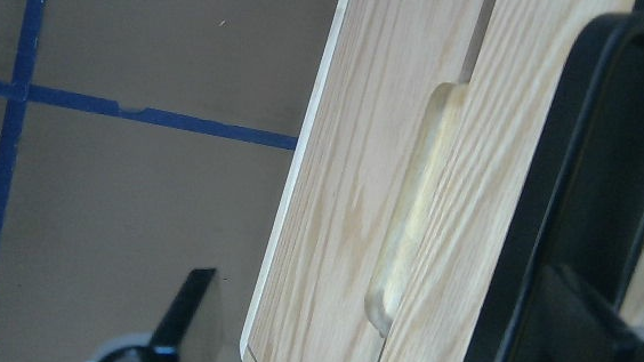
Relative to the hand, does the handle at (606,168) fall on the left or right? right
